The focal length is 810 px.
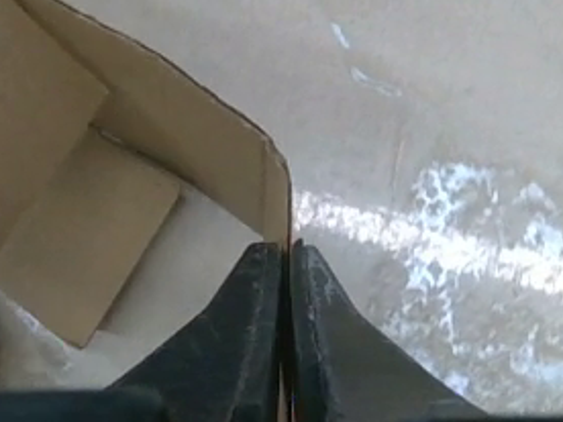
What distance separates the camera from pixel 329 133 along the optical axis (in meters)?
0.25

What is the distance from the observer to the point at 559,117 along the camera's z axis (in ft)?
0.81

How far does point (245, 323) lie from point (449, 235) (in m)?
0.15

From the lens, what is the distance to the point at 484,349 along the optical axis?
0.24m

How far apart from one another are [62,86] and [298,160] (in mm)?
90

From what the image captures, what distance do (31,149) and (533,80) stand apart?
0.502 ft

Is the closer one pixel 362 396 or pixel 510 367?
pixel 362 396

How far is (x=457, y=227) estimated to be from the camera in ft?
0.80

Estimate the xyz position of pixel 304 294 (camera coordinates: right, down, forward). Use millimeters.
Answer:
(3, 12, 116)

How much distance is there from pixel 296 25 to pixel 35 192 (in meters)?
0.10

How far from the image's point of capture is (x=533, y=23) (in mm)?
249

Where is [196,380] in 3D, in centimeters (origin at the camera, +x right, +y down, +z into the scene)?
(-0.9, 1.8, 8.5)

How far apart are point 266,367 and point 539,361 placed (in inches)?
6.51

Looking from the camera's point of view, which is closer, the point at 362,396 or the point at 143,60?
the point at 362,396

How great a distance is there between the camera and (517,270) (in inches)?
9.49

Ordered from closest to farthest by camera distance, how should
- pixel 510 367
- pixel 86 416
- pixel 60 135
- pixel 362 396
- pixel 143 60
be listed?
pixel 86 416 < pixel 362 396 < pixel 143 60 < pixel 60 135 < pixel 510 367

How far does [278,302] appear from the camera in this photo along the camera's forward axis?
11.9 centimetres

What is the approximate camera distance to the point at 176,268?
0.24m

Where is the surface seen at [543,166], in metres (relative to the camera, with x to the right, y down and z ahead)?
(0.080, -0.014, 0.244)

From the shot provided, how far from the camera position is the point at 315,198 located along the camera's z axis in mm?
246

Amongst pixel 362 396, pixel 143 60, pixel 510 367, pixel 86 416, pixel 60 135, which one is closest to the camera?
pixel 86 416

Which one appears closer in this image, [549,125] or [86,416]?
[86,416]

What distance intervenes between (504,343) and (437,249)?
34mm
